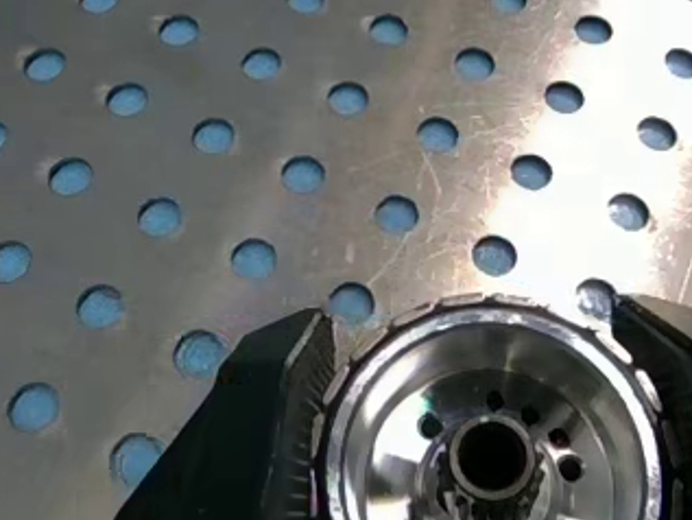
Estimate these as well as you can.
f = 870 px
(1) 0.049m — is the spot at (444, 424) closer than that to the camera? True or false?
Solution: false
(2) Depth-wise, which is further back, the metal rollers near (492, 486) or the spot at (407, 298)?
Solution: the spot at (407, 298)
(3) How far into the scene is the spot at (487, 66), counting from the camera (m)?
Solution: 0.143m
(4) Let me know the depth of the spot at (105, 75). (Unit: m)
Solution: 0.140m
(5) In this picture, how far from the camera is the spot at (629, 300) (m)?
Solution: 0.118m
